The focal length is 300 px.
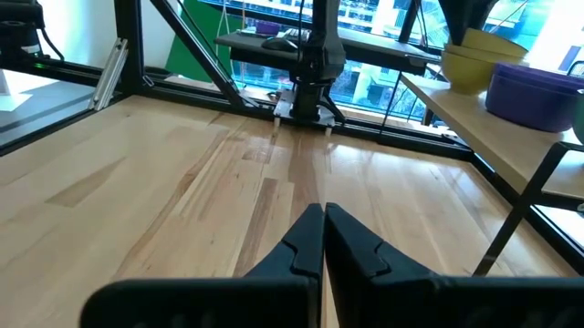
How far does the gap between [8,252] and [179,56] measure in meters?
2.689

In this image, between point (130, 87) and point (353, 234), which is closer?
point (353, 234)

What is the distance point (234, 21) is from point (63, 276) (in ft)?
9.413

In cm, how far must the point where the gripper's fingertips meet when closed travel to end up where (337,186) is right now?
33.5

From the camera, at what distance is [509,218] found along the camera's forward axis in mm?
216

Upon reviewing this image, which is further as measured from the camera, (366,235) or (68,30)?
(68,30)

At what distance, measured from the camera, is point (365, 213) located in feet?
1.289

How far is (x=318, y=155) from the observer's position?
0.517 metres

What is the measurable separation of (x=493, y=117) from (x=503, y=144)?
11.5 cm

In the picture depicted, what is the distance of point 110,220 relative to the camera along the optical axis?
30.1 centimetres

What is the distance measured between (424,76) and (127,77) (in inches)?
35.21

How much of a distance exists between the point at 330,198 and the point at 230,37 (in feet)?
2.726

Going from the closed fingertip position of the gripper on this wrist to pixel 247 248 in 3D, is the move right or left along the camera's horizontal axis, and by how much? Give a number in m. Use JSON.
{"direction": "left", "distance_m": 0.061}

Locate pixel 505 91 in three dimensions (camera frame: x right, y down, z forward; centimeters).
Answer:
(26.0, -9.0, 36.8)

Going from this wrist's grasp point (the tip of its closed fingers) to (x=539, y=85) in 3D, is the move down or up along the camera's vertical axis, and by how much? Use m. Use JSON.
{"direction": "up", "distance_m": 0.109}

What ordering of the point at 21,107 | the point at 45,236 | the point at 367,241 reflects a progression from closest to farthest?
1. the point at 367,241
2. the point at 45,236
3. the point at 21,107

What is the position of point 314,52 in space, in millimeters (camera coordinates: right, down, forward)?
(31, -206, 549)

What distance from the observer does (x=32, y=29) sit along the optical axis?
0.594 metres

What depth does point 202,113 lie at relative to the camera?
587 millimetres

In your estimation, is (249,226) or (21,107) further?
(21,107)

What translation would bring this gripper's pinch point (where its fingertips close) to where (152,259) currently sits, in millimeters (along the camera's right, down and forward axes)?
(-143, 69, 160)

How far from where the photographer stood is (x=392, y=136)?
0.612m

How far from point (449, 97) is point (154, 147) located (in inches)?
17.42

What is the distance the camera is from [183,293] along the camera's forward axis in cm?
3.5

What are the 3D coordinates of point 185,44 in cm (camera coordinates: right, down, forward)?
(-21.1, -22.5, 55.6)

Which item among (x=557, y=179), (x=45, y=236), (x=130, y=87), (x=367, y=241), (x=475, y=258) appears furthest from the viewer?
(x=130, y=87)

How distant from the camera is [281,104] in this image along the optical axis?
636 mm
